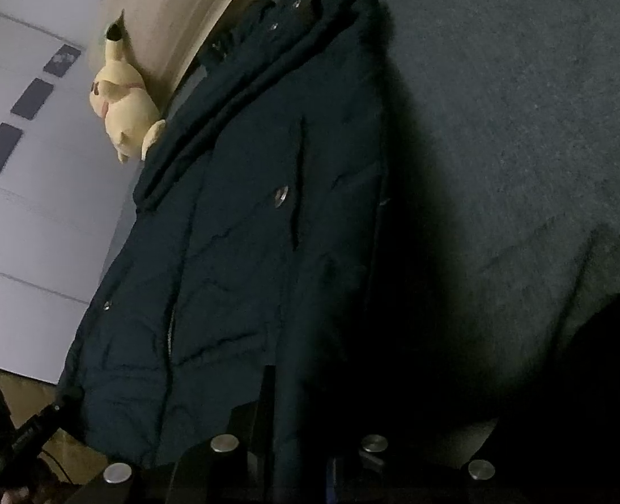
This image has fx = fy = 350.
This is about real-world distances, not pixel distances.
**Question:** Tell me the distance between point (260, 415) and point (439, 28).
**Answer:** 25.3 centimeters

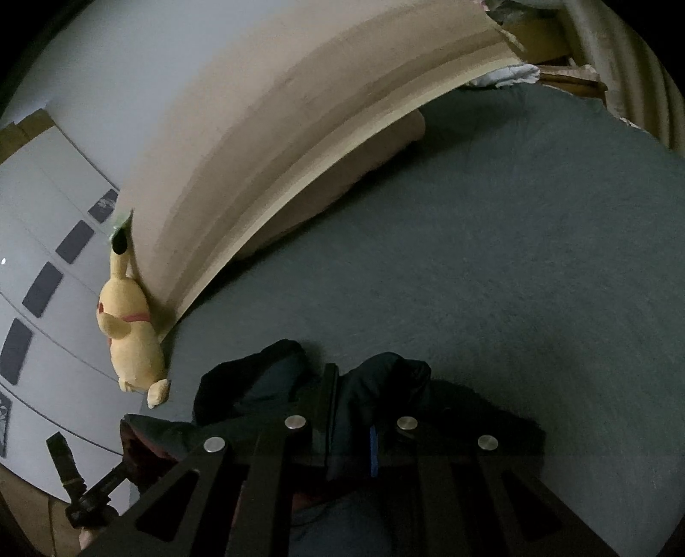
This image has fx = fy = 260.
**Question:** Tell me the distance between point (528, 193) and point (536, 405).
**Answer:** 23.2 centimeters

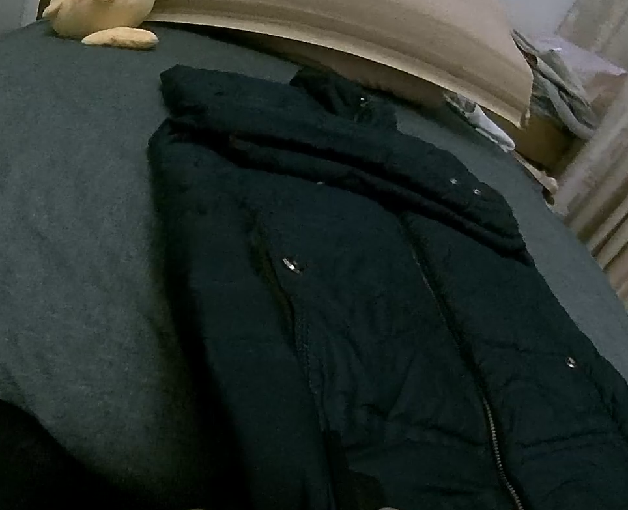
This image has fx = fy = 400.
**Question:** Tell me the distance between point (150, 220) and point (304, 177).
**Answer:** 14.6 centimeters

